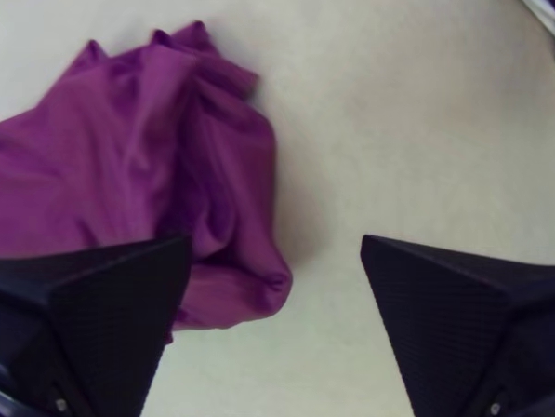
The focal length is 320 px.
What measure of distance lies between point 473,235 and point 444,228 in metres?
0.02

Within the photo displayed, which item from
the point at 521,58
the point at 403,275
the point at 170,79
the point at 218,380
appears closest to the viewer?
the point at 403,275

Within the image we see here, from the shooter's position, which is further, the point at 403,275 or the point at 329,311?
the point at 329,311

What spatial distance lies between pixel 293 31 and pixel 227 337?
20.8 centimetres

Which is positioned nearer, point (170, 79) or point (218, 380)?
point (170, 79)

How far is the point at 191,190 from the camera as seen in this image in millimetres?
160

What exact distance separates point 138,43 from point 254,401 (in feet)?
0.92

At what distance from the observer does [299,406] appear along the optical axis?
0.706 ft

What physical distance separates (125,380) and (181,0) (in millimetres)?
219

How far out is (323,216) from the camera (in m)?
0.19

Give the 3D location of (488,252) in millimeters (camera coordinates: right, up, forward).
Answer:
(144, -36, 184)

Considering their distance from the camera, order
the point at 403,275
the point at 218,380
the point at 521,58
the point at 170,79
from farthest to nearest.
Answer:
the point at 218,380
the point at 521,58
the point at 170,79
the point at 403,275

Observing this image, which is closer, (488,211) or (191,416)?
(488,211)

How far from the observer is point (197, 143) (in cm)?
15.7

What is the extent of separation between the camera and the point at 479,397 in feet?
0.17

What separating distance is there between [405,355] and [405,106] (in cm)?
14.5

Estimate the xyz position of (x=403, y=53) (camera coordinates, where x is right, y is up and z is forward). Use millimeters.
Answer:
(80, 94, 171)

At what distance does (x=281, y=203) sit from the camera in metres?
0.19

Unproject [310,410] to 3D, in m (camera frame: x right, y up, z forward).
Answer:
(0.025, -0.162, 0.215)

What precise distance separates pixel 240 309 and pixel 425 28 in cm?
20.4

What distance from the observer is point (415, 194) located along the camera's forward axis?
183 mm

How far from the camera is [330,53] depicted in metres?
0.18

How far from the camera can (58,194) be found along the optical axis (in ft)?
0.57
